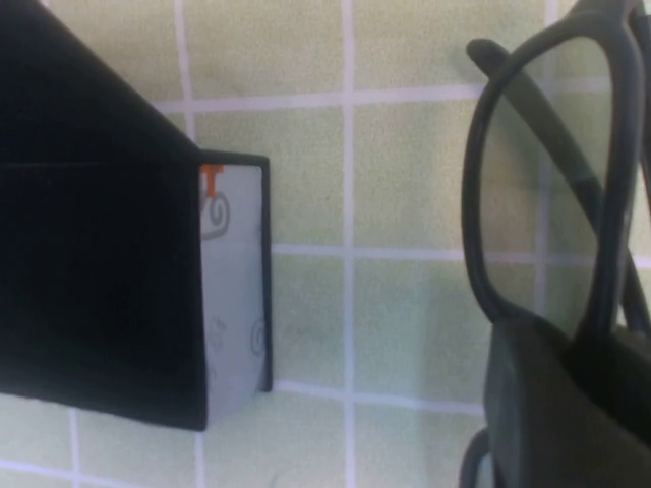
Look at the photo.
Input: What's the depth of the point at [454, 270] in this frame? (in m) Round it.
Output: 0.16 metres or so.
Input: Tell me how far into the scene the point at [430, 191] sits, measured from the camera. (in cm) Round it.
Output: I'd say 16 centimetres.
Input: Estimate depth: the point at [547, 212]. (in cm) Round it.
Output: Approximately 15 centimetres.
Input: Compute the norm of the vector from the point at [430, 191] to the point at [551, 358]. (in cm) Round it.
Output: Approximately 8 centimetres.
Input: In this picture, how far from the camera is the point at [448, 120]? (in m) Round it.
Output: 0.16 metres, roughly.
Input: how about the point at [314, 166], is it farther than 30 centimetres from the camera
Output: No.
